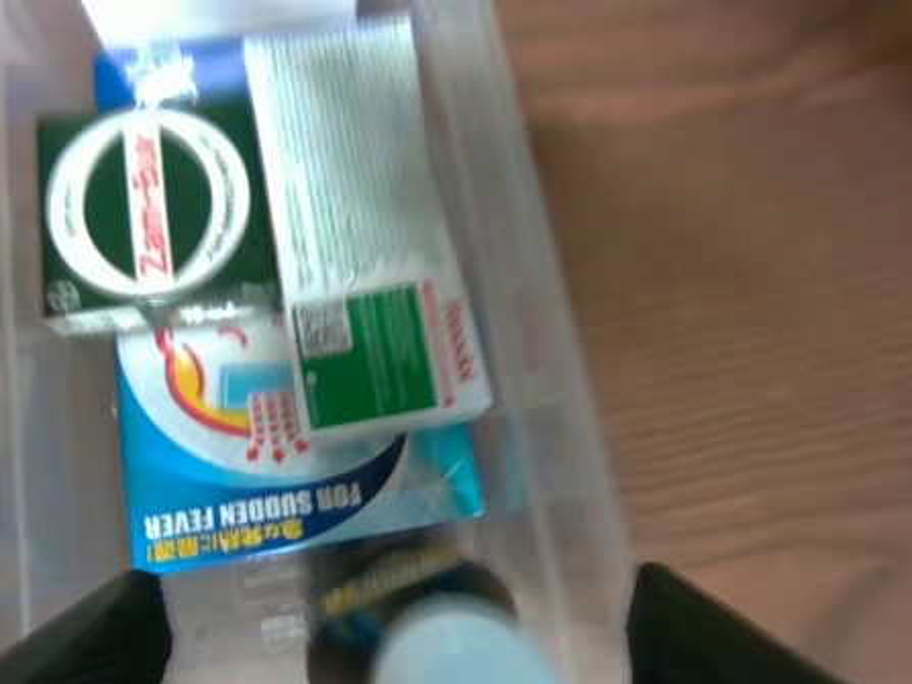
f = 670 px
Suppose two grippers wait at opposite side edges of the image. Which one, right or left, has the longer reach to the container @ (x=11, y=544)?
Right
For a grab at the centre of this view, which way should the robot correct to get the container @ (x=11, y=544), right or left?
Left
